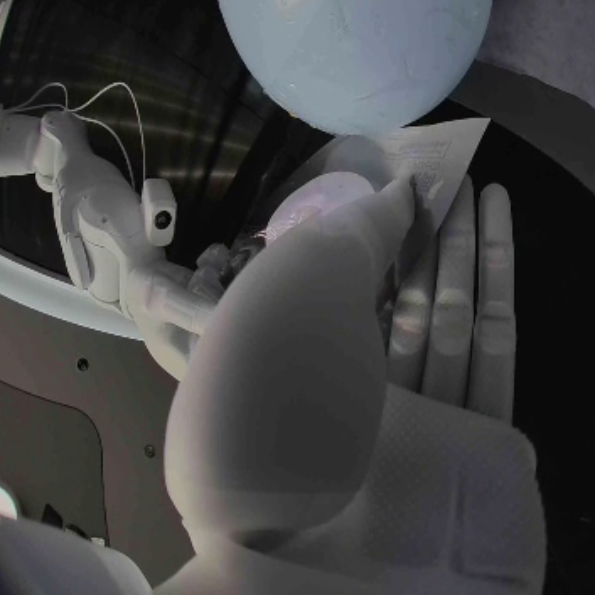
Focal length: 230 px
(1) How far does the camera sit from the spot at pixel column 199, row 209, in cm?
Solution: Approximately 124.9 cm.
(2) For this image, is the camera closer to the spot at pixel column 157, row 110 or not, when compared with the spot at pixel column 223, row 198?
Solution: Yes.
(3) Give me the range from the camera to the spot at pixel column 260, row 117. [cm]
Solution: Approximately 106.5 cm.
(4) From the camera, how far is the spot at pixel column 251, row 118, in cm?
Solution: Approximately 106.2 cm.
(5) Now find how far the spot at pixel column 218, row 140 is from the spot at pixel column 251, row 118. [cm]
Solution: Approximately 20.2 cm.
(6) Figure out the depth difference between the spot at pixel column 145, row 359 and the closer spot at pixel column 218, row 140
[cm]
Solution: Approximately 25.2 cm.
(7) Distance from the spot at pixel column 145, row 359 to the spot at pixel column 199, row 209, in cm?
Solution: Approximately 84.1 cm.
